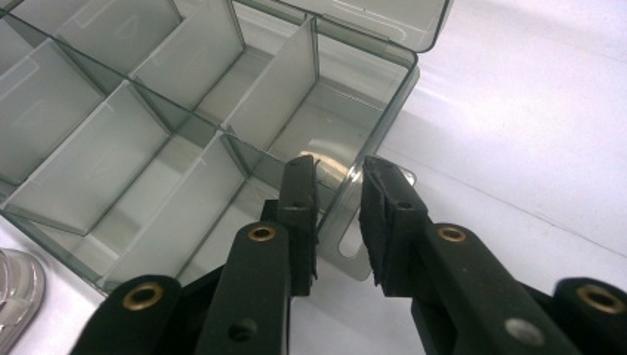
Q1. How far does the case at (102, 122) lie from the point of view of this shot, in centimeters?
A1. 12.5 cm

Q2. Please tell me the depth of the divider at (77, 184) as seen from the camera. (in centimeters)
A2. 12.8 cm

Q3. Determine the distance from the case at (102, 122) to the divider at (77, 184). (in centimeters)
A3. 2.8 cm

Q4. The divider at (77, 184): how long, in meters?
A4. 0.060 m

